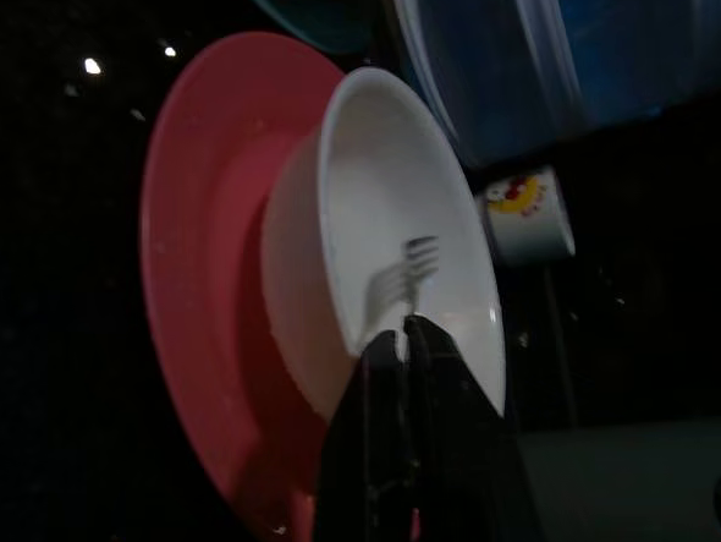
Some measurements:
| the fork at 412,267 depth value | 22.0 cm |
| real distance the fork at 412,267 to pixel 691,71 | 28.8 cm |
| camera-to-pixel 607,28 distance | 34.5 cm |
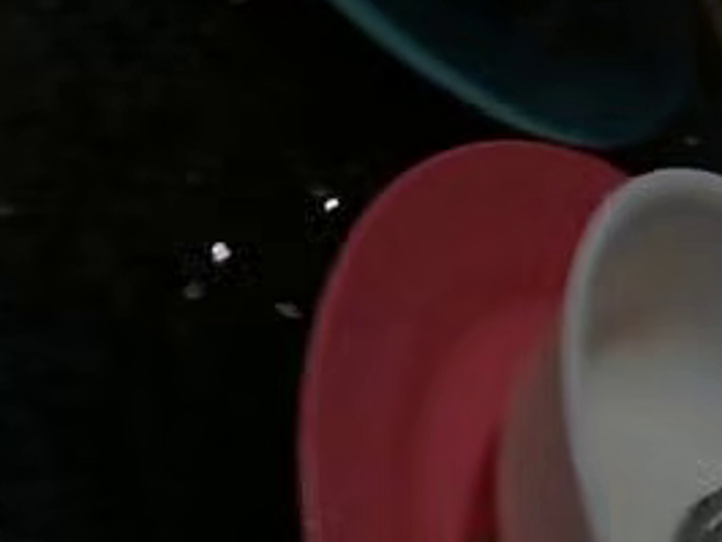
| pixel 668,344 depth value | 23.7 cm |
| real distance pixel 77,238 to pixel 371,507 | 7.4 cm |
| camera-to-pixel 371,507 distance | 18.3 cm |
